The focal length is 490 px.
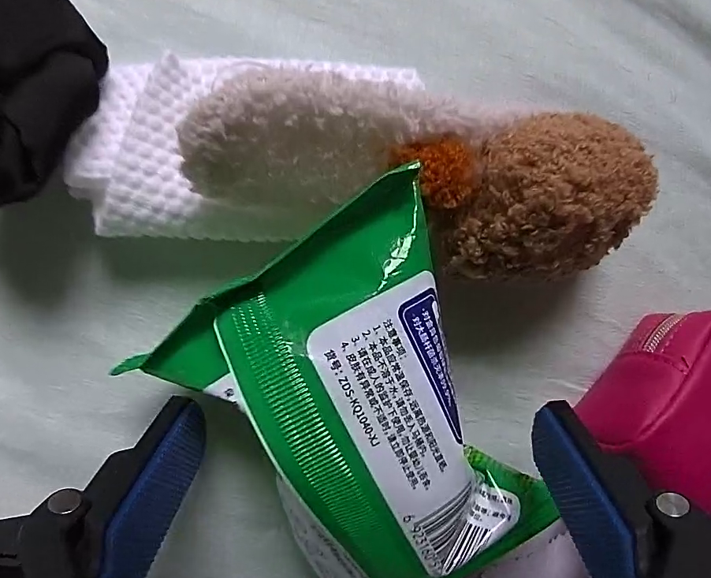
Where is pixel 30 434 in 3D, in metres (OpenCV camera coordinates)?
(-0.098, 0.043, 0.116)

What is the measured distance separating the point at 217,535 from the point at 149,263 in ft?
0.270

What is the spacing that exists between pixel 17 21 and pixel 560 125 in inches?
5.47

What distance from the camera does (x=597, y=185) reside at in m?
0.110

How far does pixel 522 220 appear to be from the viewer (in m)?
0.114

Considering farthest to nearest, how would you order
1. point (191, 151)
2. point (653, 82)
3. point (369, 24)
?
1. point (653, 82)
2. point (369, 24)
3. point (191, 151)

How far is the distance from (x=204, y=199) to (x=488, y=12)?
0.445 feet

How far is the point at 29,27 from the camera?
0.081m

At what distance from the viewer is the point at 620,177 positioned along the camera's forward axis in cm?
11.1

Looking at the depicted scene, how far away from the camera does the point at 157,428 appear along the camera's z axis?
99mm

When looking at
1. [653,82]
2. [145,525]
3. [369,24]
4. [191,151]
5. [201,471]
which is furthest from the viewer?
[653,82]

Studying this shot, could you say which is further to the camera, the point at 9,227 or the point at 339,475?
the point at 9,227

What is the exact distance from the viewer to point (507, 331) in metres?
0.158

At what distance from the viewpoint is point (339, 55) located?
0.484 ft

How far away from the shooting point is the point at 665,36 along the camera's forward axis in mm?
190

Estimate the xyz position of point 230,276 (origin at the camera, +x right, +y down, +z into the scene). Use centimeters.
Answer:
(-3.6, -0.4, 13.5)

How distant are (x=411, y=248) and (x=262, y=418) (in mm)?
47

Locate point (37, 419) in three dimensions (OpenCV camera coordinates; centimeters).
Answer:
(-9.5, 3.9, 11.7)

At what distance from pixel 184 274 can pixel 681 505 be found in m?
0.134

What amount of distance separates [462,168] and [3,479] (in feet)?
0.533

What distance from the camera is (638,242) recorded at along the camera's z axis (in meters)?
0.176

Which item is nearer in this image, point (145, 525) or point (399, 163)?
point (145, 525)

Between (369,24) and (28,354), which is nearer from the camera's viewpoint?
(28,354)
